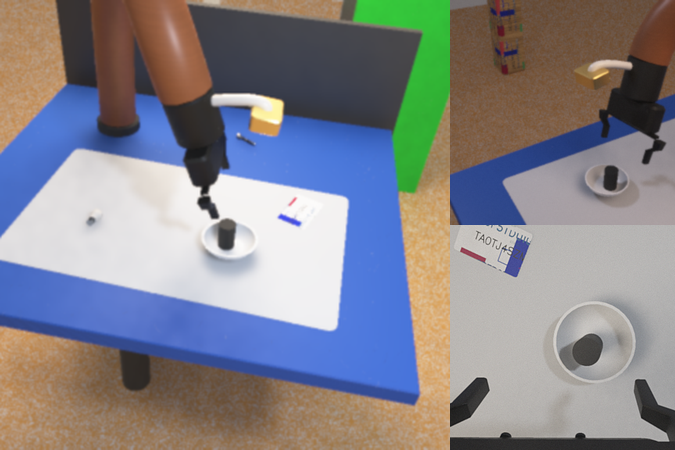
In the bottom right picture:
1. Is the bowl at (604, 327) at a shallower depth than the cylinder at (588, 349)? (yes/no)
No
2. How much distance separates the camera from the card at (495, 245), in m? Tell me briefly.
Its depth is about 0.261 meters.
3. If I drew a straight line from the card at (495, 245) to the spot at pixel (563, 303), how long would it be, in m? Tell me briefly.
Roughly 0.106 meters.
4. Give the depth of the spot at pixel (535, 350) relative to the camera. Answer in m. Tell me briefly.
Somewhere near 0.265 meters.
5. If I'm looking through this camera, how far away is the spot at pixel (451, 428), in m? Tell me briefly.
Its depth is about 0.307 meters.
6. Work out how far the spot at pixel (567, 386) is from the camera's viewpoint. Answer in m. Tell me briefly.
0.260 meters.
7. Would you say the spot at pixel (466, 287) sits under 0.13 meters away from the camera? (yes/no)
No
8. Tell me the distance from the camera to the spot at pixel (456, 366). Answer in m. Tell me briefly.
It's about 0.294 meters away.
